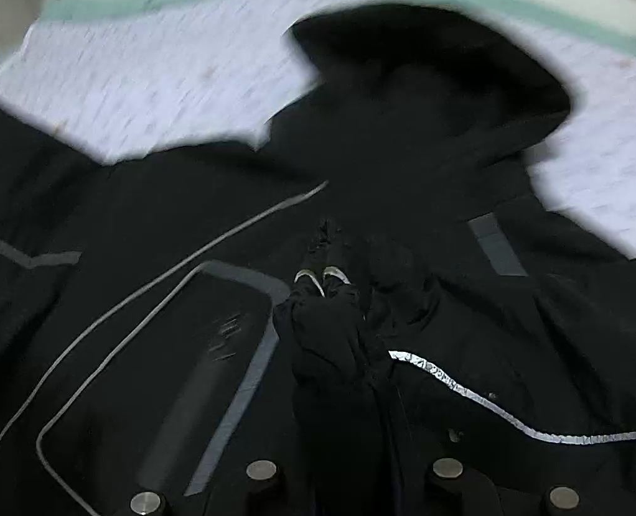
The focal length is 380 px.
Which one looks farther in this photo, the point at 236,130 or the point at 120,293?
the point at 236,130

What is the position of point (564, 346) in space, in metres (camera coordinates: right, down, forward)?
(0.126, 0.043, 0.162)

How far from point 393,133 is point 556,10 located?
0.608 metres

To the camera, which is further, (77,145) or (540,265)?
(77,145)

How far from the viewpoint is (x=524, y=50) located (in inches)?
10.76

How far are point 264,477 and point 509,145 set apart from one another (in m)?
0.284

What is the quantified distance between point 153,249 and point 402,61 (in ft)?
0.930

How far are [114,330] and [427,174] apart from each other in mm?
237

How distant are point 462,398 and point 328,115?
0.248 metres

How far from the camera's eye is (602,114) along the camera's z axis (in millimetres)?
365

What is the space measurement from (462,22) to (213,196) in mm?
275

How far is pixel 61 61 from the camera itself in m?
0.635

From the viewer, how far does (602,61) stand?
1.461 feet

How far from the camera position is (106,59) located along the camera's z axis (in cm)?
57.6

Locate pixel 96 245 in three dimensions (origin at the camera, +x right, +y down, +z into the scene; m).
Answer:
(-0.170, -0.014, 0.259)

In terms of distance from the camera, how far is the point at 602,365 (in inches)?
5.84

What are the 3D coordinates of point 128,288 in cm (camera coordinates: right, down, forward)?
(-12.7, 1.7, 23.3)

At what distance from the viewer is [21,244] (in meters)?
0.247

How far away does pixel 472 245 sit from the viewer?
0.757 ft

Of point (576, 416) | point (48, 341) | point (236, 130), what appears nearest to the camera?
point (576, 416)

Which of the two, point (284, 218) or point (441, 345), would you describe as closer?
point (441, 345)

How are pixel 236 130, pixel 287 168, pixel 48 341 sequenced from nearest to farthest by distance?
pixel 48 341
pixel 287 168
pixel 236 130

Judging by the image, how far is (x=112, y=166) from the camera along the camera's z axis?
0.318 meters
